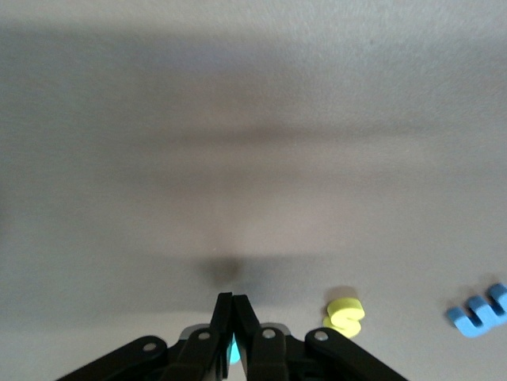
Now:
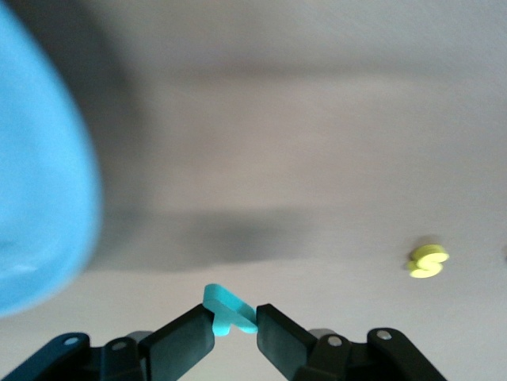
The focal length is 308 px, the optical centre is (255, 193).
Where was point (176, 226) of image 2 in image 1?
[28, 270]
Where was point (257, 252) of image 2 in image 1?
[134, 302]
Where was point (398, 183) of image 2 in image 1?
[286, 224]
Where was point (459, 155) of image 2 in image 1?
[352, 193]
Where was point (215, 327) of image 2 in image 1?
moved
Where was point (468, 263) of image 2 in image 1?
[399, 321]
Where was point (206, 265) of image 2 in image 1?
[76, 317]
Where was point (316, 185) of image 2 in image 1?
[185, 225]
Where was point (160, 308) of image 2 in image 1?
[31, 369]
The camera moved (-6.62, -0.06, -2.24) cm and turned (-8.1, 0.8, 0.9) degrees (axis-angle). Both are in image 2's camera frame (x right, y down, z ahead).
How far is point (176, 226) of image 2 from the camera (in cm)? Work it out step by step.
Match in image 1: (28, 270)
Lens distortion: small
Without the rotation = (28, 270) rotated by (8.1, -0.8, -0.9) degrees = (28, 229)
Shift in x = 28 − 176 = -148 px
Pixels from centre = 28 − 255 = -227 px
Depth = (focal length × move right − pixels from centre × move ahead) ÷ shift = (308 × (-6.62) − (-227) × (-2.24)) ÷ (-148) = (-2038.96 − 508.48) ÷ (-148) = -2547.44 ÷ (-148) = 17.2 cm
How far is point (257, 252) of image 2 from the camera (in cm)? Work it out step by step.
Match in image 1: (134, 302)
Lens distortion: small
Without the rotation = (134, 302) rotated by (8.1, -0.8, -0.9) degrees = (135, 257)
Shift in x = 135 − 257 = -122 px
Pixels from centre = 135 − 255 = -120 px
Depth = (focal length × move right − pixels from centre × move ahead) ÷ shift = (308 × (-6.62) − (-120) × (-2.24)) ÷ (-122) = (-2038.96 − 268.8) ÷ (-122) = -2307.76 ÷ (-122) = 18.9 cm
